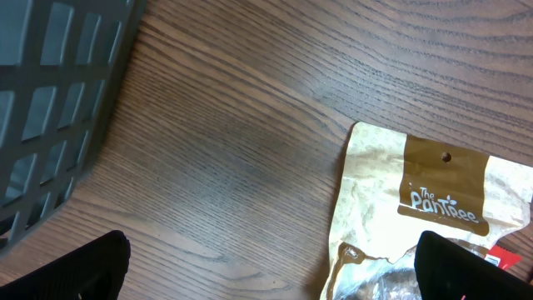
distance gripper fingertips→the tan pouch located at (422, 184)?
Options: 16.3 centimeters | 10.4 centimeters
16.3 centimeters
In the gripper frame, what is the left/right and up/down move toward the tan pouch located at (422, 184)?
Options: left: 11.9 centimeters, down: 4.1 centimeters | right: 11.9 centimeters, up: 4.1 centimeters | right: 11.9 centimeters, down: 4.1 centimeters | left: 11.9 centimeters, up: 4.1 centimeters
right: 11.9 centimeters, down: 4.1 centimeters
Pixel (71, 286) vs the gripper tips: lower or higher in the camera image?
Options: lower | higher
lower
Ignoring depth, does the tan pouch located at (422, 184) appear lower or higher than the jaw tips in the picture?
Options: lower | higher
higher
